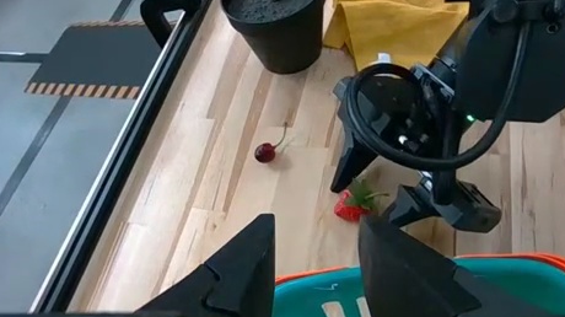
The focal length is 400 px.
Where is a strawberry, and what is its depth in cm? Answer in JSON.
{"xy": [356, 205], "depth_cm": 36.9}
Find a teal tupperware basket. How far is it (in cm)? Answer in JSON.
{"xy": [532, 279], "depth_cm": 24.4}
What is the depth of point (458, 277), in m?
0.070
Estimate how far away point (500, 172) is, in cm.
37.4
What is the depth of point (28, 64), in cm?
214.8
